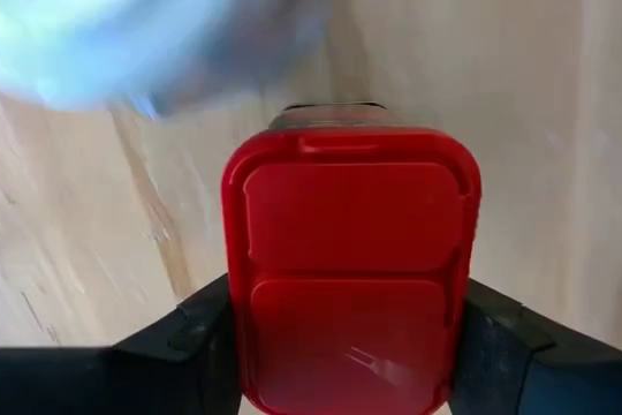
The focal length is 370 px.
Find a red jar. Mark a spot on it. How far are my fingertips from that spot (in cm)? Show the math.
Where the fingertips would meet: pixel (333, 275), depth ≈ 11.0 cm
Red jar: pixel (350, 271), depth ≈ 7.1 cm
Forward = object depth − fingertip depth = 7.1 − 11.0 = -3.9 cm
Right of the fingertips ≈ 0.0 cm
Down from the fingertips ≈ -0.8 cm
Straight-line distance = √(forward² + right² + down²) = √((-3.9)² + 0.0² + (-0.8)²) = 4.0 cm
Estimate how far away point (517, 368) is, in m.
0.061
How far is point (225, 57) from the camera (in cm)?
14.2
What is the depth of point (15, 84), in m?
0.148
